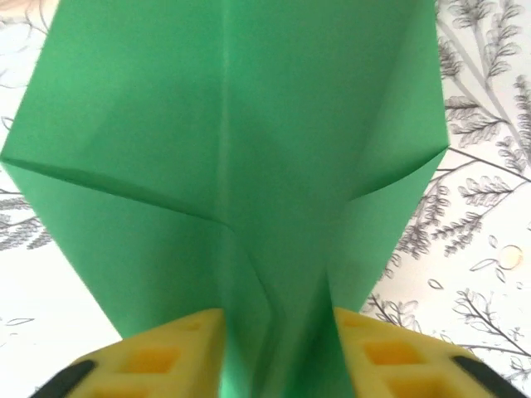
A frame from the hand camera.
Question: At what distance from the camera does the green paper at column 166, row 124 appear (mm)? A rough figure will do.
Answer: 80 millimetres

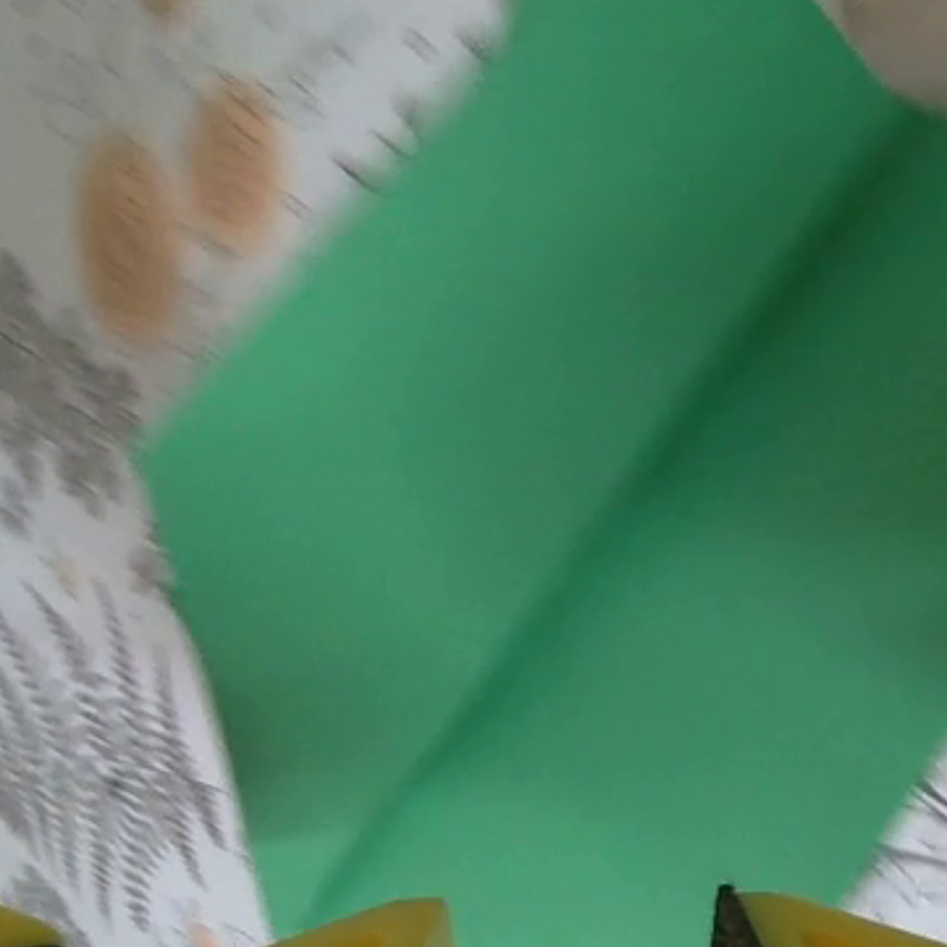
Question: At what distance from the camera does the paper at column 675, row 525 appear (mm)? A rough figure will do.
Answer: 134 millimetres

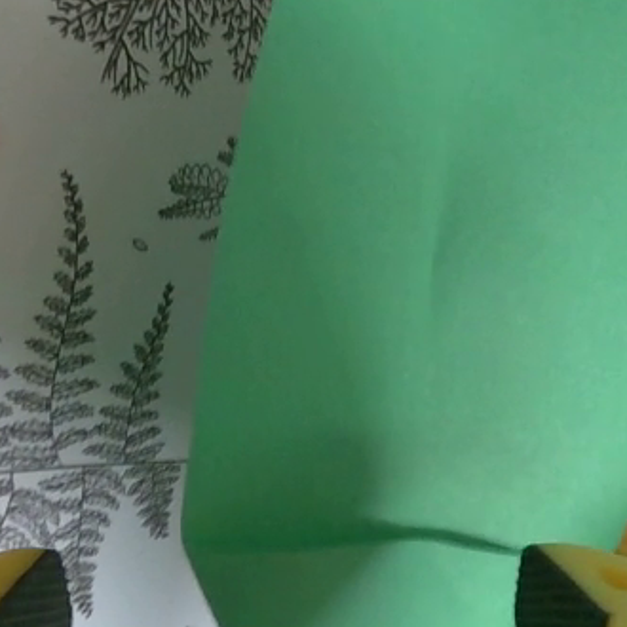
Question: At what distance from the camera does the sheet at column 517, row 228 appear (mm)? A rough figure will do.
Answer: 104 millimetres

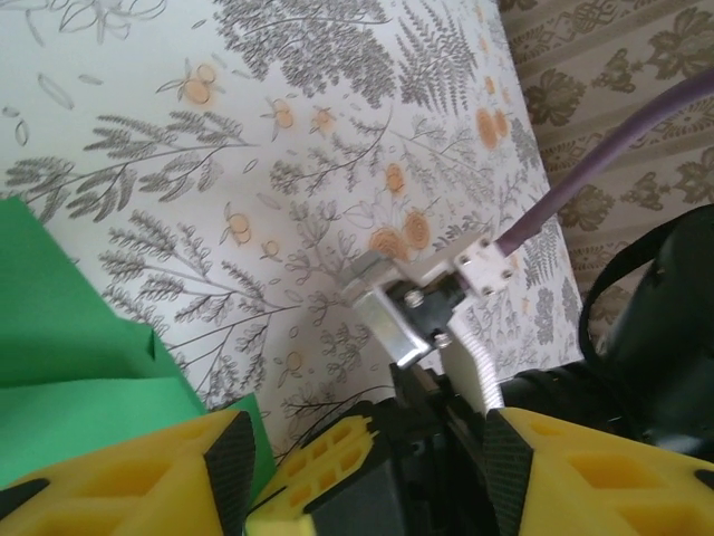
Question: At what distance from the camera does the paper at column 67, row 357 appear (mm)? A rough figure will do.
Answer: 137 millimetres

